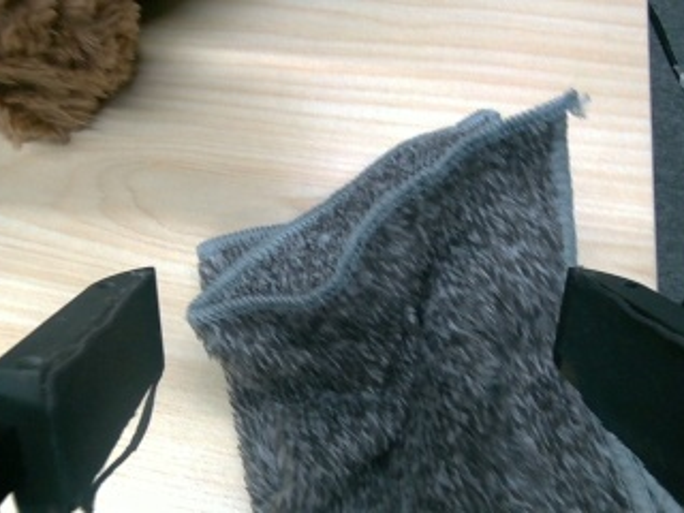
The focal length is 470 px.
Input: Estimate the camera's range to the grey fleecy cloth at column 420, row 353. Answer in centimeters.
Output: Approximately 15.0 cm
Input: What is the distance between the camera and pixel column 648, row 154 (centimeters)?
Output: Approximately 19.4 cm
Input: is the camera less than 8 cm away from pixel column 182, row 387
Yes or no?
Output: No
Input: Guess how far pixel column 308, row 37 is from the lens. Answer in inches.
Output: Approximately 8.6 in
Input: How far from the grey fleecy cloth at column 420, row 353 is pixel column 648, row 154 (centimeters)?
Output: Approximately 13.1 cm
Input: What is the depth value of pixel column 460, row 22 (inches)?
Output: Approximately 8.6 in
